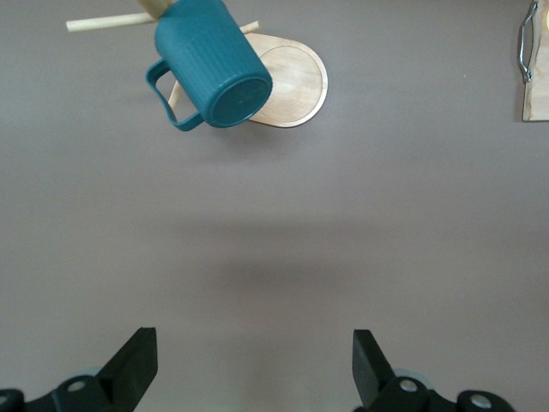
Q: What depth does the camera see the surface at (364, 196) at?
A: ~57.7 centimeters
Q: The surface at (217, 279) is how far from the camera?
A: ~61.2 centimeters
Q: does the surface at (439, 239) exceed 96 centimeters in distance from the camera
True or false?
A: False
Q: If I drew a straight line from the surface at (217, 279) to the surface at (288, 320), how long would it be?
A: ~15.4 centimeters
